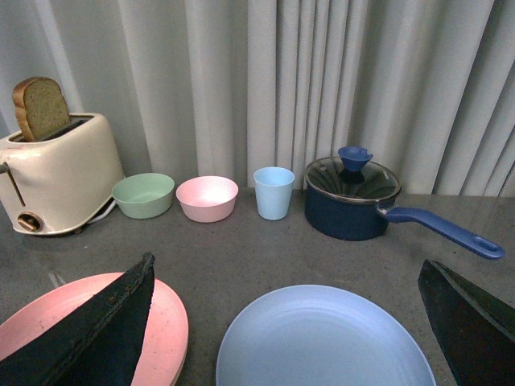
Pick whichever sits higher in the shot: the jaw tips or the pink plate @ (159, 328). the jaw tips
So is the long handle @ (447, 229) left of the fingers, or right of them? right
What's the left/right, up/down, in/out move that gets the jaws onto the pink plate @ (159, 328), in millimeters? left: 125, then down: 255, then forward: 173
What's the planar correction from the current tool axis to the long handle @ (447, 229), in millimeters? right: 248, then down: 185
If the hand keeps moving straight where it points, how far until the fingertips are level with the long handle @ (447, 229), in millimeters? 277
